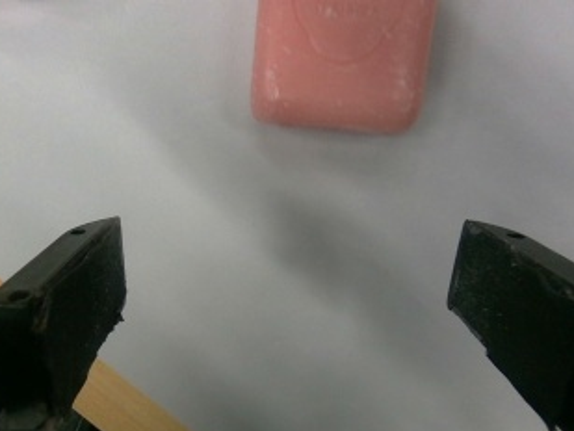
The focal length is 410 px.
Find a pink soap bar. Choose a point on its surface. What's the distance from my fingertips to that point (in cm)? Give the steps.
Where the fingertips would meet: pixel (278, 246), depth ~ 11.2 cm
Pink soap bar: pixel (340, 49), depth ~ 11.8 cm
Ahead = object depth - fingertip depth = 11.8 - 11.2 = 0.6 cm
Right of the fingertips ~ 1.9 cm
Down from the fingertips ~ -5.7 cm
Straight-line distance = sqrt(ahead**2 + right**2 + down**2) = sqrt(0.6**2 + 1.9**2 + (-5.7)**2) = 6.0 cm
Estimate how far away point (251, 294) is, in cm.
16.7
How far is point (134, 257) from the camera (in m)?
0.17
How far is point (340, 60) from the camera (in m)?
0.12
